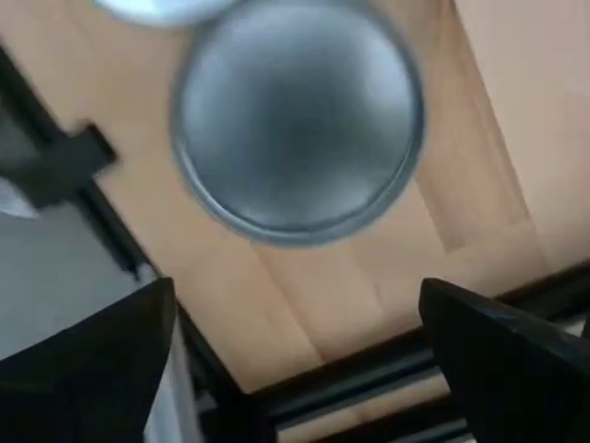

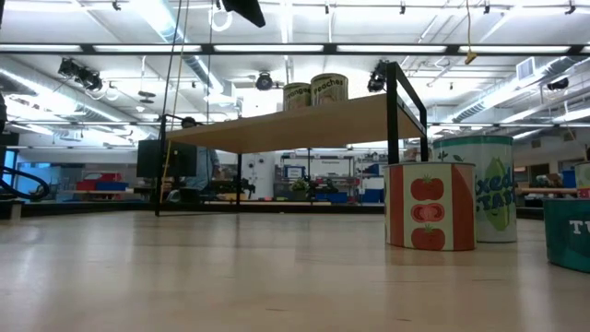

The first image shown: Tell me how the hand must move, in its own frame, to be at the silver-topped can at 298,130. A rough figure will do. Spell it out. left: zero centimetres, up: four centimetres, forward: one centimetre
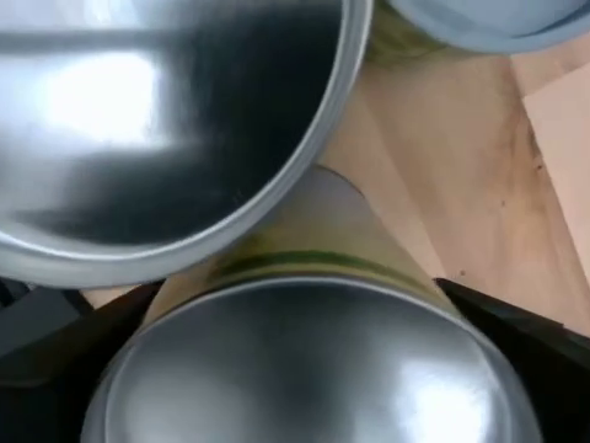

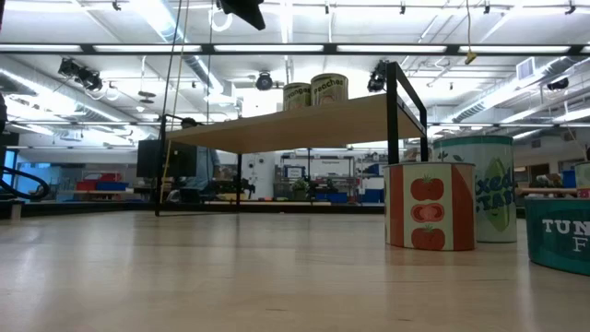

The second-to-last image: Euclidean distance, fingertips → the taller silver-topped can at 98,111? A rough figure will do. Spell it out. eight centimetres
